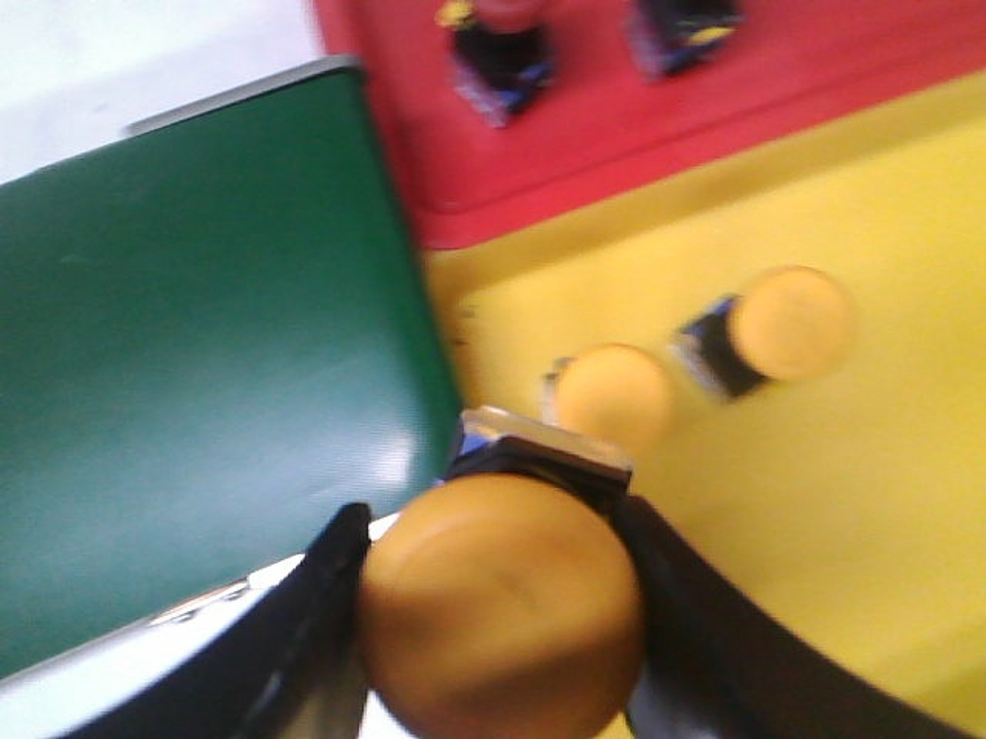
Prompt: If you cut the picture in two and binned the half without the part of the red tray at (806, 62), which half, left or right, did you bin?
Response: Left

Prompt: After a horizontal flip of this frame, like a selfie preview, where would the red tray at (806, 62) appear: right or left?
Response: Left

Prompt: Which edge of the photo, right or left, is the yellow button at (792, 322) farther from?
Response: Left

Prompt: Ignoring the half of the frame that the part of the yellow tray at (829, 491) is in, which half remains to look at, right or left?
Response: Left

